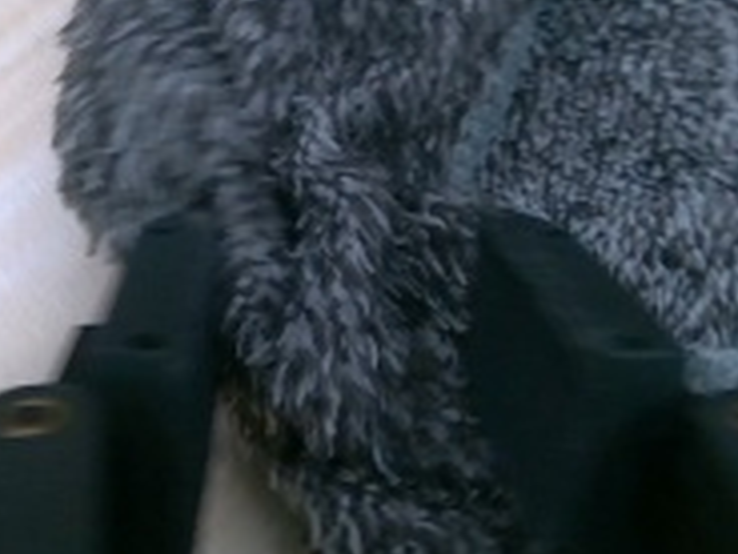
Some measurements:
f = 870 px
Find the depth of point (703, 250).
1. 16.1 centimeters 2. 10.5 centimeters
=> 2
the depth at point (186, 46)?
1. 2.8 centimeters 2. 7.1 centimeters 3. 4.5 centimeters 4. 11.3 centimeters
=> 4
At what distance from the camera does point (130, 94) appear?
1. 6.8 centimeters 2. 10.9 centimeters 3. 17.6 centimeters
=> 2
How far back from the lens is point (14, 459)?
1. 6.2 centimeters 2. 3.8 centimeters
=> 1
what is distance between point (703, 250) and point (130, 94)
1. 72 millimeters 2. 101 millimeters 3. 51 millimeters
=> 1
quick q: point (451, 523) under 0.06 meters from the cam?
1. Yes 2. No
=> 2
